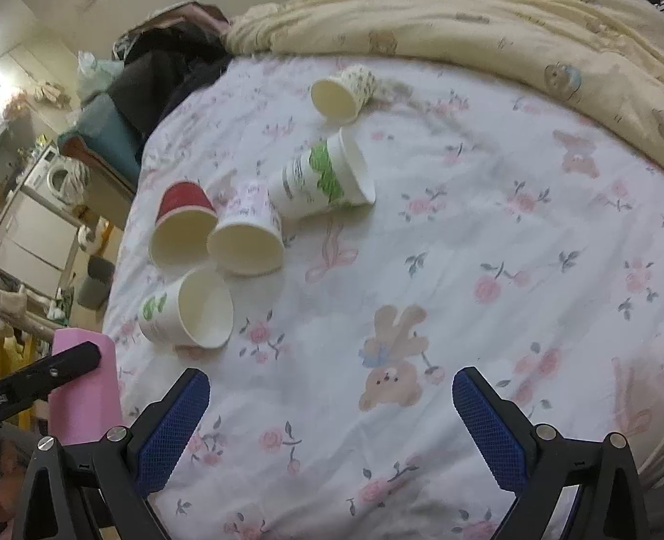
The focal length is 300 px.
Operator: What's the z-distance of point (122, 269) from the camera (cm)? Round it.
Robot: 35 cm
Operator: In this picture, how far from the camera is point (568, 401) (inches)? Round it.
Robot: 5 in
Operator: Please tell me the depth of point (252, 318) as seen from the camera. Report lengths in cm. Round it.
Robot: 26 cm
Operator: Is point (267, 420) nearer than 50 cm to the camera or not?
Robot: yes
